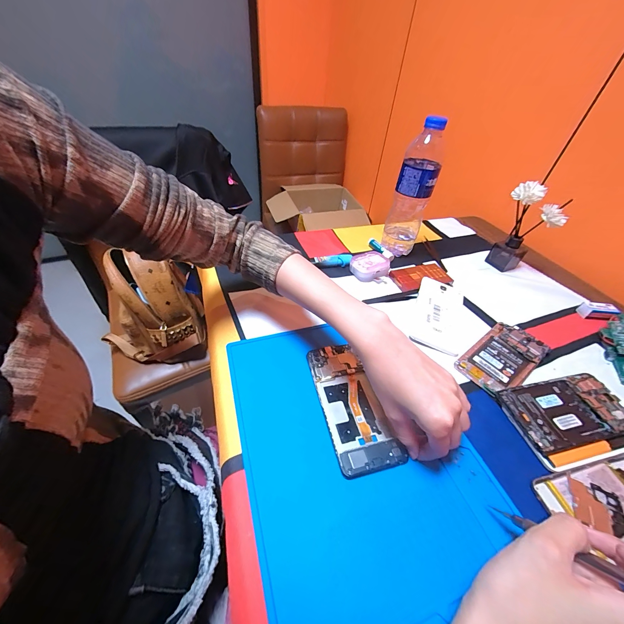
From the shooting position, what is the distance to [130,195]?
0.23 m

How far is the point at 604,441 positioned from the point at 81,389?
527 millimetres

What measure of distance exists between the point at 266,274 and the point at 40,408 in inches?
8.69

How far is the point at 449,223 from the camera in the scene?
696 millimetres

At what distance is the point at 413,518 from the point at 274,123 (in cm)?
133.8

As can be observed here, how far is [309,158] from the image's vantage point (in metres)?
1.28

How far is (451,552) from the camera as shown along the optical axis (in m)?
0.23

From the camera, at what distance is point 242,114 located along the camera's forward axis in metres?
1.70

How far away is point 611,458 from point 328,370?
1.024 feet

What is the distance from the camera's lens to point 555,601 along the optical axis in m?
0.15

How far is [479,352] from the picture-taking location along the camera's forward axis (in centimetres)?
38.4

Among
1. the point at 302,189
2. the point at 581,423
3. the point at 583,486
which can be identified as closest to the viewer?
the point at 583,486

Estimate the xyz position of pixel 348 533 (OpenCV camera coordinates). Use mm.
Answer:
(31, 189, 234)

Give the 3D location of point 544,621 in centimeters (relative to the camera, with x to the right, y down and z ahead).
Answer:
(12.4, 16.5, 14.7)

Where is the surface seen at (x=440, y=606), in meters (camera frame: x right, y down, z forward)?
(0.095, 0.218, 0.203)

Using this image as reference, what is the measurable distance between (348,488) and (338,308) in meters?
0.17

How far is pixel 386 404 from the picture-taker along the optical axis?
0.830 feet

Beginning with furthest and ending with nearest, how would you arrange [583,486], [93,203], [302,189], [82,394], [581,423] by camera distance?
[302,189] → [581,423] → [583,486] → [82,394] → [93,203]

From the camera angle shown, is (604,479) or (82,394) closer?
(82,394)

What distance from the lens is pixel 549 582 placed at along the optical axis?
154mm

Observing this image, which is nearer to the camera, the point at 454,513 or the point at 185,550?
the point at 454,513

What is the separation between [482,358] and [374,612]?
11.87 inches

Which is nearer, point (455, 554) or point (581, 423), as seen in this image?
point (455, 554)
